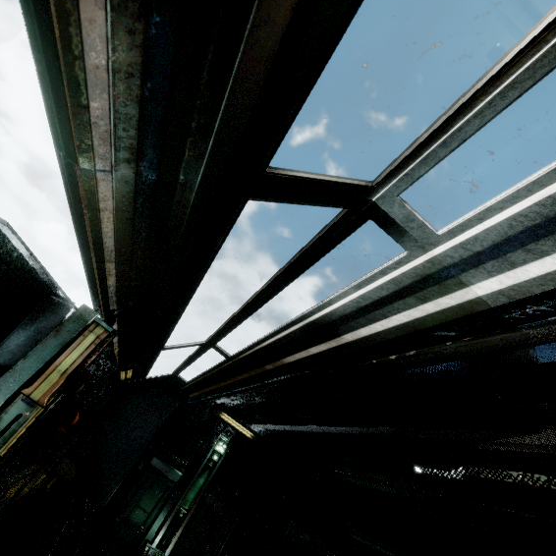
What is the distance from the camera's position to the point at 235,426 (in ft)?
34.4

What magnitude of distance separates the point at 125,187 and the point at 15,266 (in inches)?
69.3

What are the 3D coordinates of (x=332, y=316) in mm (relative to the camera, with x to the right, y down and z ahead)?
(443, 317, 2542)

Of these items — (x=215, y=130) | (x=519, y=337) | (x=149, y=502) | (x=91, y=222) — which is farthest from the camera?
(x=149, y=502)

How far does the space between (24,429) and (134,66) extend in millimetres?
2283

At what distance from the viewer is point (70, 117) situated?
874mm

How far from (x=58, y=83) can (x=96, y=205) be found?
1.65 ft

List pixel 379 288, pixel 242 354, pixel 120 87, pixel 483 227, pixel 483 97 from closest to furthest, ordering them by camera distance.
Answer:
pixel 120 87, pixel 483 97, pixel 483 227, pixel 379 288, pixel 242 354

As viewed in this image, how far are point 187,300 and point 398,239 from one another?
5.44ft

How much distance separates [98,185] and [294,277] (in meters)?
1.54

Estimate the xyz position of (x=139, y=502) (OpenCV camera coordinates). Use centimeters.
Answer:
(-404, 659, 912)

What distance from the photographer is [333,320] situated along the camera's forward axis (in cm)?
257

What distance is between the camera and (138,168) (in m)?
1.09

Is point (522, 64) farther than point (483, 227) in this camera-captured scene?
No

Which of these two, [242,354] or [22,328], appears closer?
[22,328]

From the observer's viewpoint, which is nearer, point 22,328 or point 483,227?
point 483,227

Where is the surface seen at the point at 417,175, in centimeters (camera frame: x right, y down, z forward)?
(63, -46, 143)

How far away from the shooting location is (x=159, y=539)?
343 inches

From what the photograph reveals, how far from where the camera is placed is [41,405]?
204cm

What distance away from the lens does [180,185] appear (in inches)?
48.0

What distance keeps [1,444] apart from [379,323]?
257cm

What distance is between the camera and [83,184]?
1.11m

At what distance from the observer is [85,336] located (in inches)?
87.5
